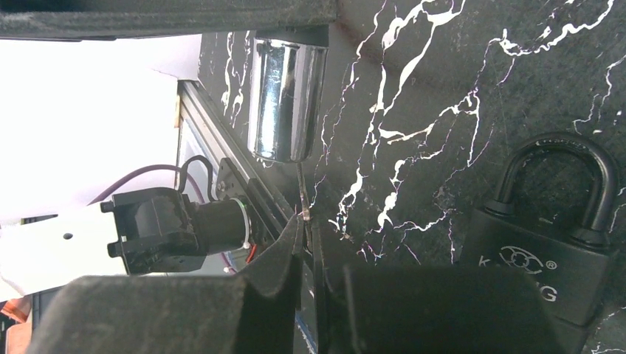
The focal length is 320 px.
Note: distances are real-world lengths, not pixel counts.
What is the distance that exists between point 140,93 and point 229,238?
34.5 centimetres

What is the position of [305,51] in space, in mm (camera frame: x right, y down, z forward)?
(-2, -39, 96)

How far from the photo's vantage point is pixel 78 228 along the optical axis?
0.287m

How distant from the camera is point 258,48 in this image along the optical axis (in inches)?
3.89

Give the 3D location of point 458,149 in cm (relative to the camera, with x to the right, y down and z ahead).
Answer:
(8.1, -1.7, 17.9)

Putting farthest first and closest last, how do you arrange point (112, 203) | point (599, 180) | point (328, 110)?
point (112, 203) > point (328, 110) > point (599, 180)

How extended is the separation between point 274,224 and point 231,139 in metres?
0.144

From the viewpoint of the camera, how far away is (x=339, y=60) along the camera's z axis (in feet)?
0.815

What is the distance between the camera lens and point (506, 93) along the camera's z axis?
6.14 inches

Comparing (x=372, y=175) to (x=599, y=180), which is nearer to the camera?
(x=599, y=180)

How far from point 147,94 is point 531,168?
0.581 m

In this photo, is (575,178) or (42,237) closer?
(575,178)

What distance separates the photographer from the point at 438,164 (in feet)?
0.621

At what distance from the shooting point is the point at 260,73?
100mm

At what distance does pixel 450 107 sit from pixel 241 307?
17.8 centimetres

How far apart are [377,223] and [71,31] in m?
0.202

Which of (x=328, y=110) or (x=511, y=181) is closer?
(x=511, y=181)

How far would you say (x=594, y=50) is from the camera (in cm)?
12.9

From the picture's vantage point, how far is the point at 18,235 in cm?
26.7

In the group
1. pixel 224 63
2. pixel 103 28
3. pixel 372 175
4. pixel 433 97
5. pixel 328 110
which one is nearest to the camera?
pixel 103 28

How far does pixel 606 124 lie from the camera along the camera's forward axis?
0.420 feet

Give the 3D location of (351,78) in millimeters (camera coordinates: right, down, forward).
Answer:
(29, -76, 240)

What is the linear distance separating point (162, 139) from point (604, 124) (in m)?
0.647
